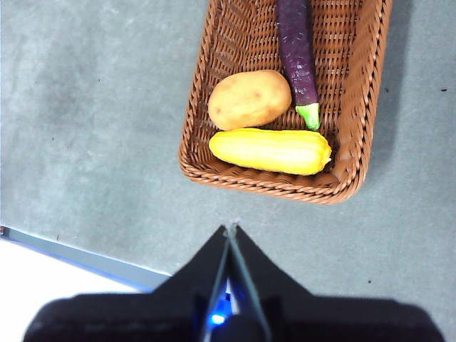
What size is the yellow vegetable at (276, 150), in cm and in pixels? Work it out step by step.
Physical span: about 13.0 cm
Edge pixels: (209, 148), (329, 153)
Apparent span = sqrt((329 - 209)^2 + (153 - 148)^2) = 120 px
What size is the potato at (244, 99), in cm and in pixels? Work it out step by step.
Physical span: about 8.8 cm
Edge pixels: (208, 105), (290, 93)
Apparent span = sqrt((290 - 208)^2 + (105 - 93)^2) = 83 px
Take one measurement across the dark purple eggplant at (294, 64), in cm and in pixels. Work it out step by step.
Physical span: about 3.1 cm
Edge pixels: (283, 66), (313, 63)
Apparent span = sqrt((313 - 283)^2 + (66 - 63)^2) = 30 px
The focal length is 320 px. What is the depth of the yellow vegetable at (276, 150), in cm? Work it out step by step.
Distance from the camera = focal length * physical span / apparent span = 320 * 13.0 / 120 = 34.7 cm
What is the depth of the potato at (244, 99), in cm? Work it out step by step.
Distance from the camera = focal length * physical span / apparent span = 320 * 8.8 / 83 = 33.9 cm
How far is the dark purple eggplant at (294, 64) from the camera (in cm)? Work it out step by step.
Distance from the camera = focal length * physical span / apparent span = 320 * 3.1 / 30 = 33.1 cm
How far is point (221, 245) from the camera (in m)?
0.107
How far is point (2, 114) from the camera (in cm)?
57.9
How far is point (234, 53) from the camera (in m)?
0.396
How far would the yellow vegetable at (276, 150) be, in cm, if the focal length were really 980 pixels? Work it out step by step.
Distance from the camera = focal length * physical span / apparent span = 980 * 13.0 / 120 = 106.2 cm
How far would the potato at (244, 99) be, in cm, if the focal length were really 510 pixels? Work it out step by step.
Distance from the camera = focal length * physical span / apparent span = 510 * 8.8 / 83 = 54.1 cm
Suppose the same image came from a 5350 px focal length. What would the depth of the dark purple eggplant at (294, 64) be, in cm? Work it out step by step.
Distance from the camera = focal length * physical span / apparent span = 5350 * 3.1 / 30 = 552.8 cm
